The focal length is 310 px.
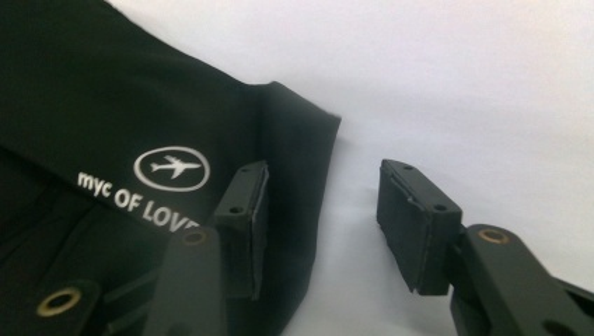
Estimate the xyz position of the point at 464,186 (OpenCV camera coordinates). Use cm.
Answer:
(6.4, 0.7, 11.5)

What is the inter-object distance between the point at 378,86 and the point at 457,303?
0.103m

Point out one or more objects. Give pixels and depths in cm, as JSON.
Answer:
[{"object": "cloth", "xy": [105, 90], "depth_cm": 15.7}]

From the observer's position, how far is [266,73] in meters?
0.156

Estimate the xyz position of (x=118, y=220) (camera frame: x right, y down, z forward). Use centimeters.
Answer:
(-6.5, 1.9, 11.1)

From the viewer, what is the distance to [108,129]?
139 mm

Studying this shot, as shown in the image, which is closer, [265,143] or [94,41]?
[265,143]

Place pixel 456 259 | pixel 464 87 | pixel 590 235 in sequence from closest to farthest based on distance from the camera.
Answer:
pixel 456 259, pixel 590 235, pixel 464 87

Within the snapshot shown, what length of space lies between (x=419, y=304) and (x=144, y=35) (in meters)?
0.191

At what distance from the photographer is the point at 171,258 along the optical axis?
6.1cm

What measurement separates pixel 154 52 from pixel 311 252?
141 millimetres

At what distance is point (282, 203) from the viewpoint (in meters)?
0.104

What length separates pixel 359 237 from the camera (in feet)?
0.375

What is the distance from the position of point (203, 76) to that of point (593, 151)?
0.167 meters

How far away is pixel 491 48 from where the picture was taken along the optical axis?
0.150 meters

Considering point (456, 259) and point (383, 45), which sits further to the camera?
point (383, 45)

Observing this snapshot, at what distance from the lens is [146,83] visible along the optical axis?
0.497 feet

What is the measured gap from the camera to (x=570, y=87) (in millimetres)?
133
